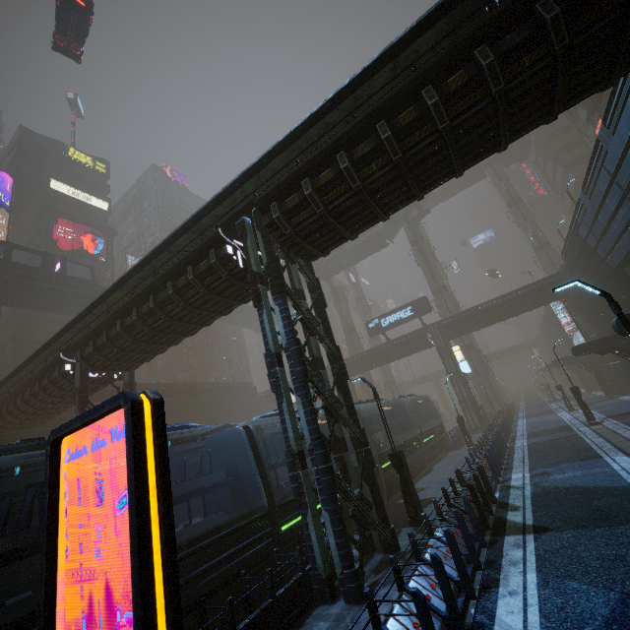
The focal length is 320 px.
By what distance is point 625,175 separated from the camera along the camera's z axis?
13.5 metres

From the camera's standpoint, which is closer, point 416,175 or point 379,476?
point 416,175

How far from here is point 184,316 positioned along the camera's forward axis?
557 inches

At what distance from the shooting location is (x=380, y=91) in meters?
8.89

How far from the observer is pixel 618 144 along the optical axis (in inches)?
511

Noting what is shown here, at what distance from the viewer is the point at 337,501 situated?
26.9 ft

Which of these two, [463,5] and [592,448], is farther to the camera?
[592,448]

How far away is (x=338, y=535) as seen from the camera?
789 centimetres

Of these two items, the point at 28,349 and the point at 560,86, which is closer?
the point at 560,86

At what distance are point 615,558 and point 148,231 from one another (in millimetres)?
68496

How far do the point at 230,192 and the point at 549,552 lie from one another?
43.5ft

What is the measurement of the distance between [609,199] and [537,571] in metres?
17.4

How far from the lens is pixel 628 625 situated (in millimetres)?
4770

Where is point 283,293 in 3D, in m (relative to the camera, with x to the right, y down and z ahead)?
(-1.02, -0.70, 10.37)

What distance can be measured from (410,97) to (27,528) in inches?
500

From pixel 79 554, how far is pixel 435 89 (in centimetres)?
1212

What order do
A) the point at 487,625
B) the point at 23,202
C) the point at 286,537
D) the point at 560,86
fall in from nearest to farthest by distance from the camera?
1. the point at 487,625
2. the point at 560,86
3. the point at 286,537
4. the point at 23,202

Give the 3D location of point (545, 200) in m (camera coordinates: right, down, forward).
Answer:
(54.14, -26.90, 73.88)

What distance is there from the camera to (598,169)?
1625 cm

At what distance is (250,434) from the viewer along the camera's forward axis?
10703 mm

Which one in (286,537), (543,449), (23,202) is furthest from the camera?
(23,202)

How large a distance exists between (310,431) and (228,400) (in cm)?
3556

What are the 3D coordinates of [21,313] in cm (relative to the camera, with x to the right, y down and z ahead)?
(-3419, -17, 3666)
